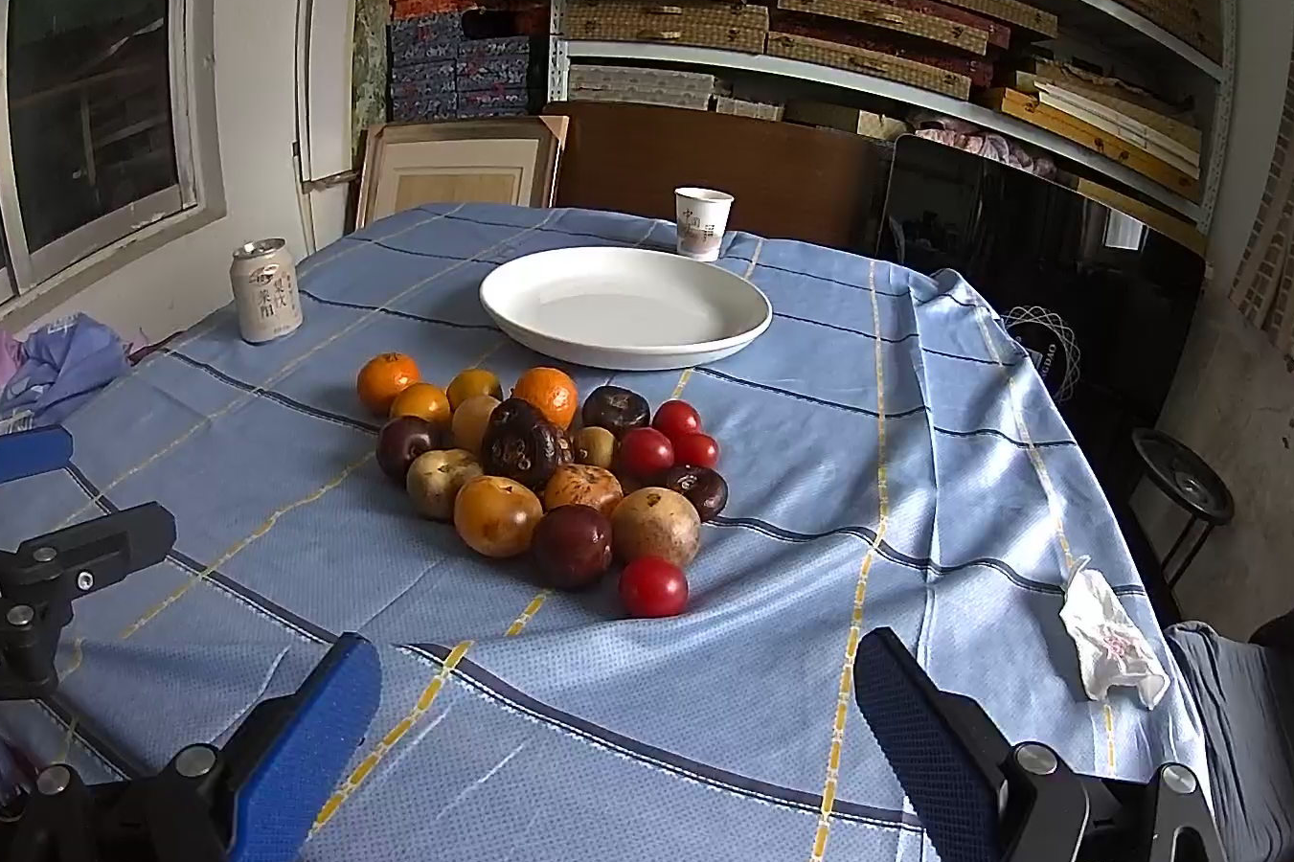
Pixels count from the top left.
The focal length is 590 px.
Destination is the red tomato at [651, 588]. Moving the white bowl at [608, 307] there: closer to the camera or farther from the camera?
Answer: closer
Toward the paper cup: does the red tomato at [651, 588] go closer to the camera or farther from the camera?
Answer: farther
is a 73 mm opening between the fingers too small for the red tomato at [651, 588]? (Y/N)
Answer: N
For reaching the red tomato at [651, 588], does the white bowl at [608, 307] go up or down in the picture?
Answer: down
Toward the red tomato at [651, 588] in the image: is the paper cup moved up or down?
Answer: down
